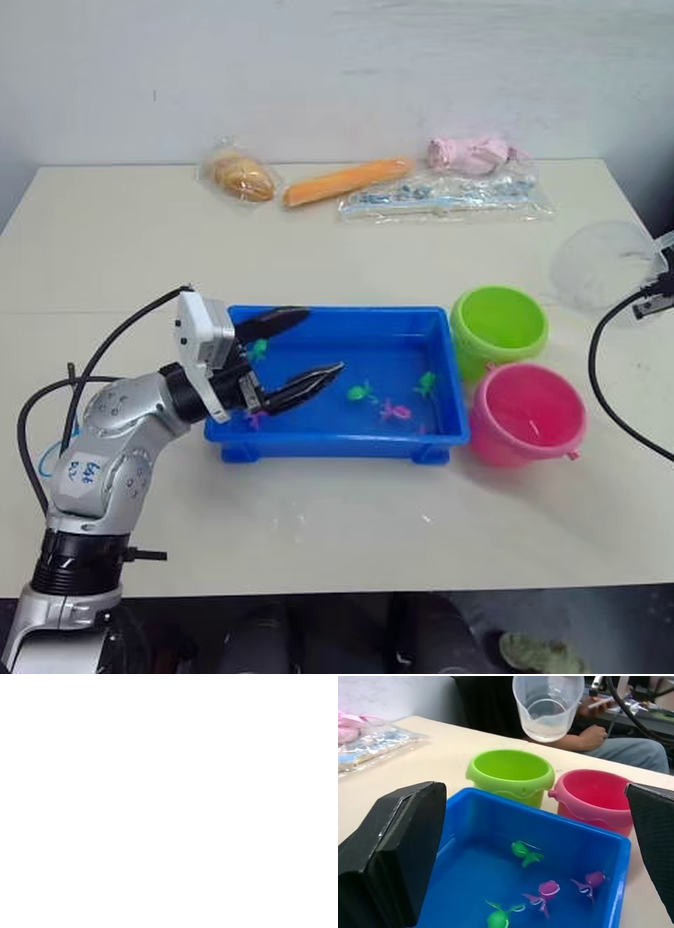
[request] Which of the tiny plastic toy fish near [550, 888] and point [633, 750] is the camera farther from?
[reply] Point [633, 750]
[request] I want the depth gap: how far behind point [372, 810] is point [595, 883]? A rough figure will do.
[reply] Approximately 8 inches
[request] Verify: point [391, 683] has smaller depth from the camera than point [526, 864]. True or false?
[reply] False
